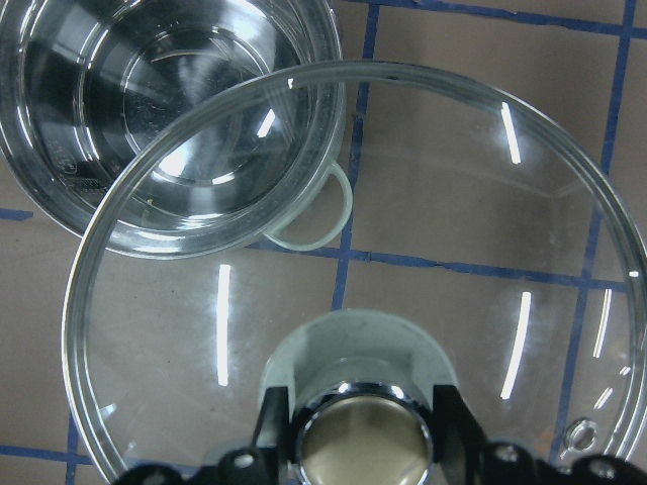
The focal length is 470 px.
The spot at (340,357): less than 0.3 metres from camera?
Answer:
yes
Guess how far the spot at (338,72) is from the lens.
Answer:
It's about 0.190 metres away.
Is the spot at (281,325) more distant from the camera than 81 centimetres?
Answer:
no
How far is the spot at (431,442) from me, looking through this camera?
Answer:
0.138 metres, roughly.
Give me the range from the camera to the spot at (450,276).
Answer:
About 0.451 metres from the camera.
